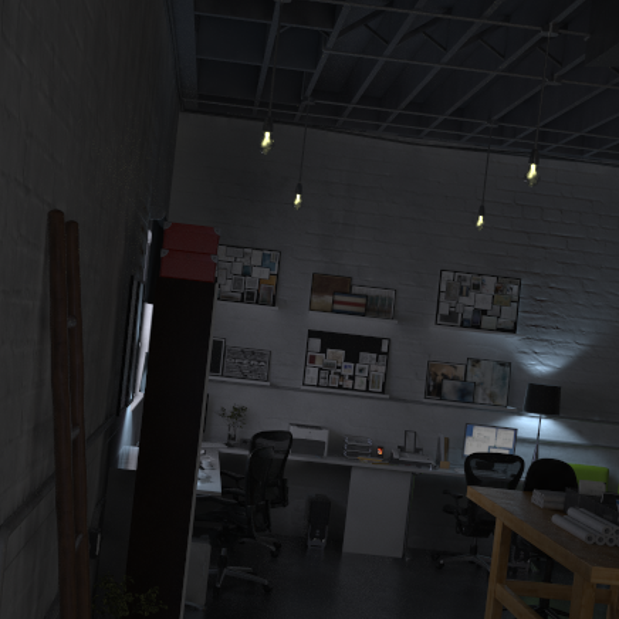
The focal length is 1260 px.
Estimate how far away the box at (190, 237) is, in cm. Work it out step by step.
Endpoints: (163, 236), (218, 242)
Actual size: about 26.4 cm
Size in the image = sqrt((218 - 163)^2 + (242 - 236)^2) = 55 px
Depth = focal length * actual size / size in the image = 1260 * 26.4 / 55 = 604.8 cm
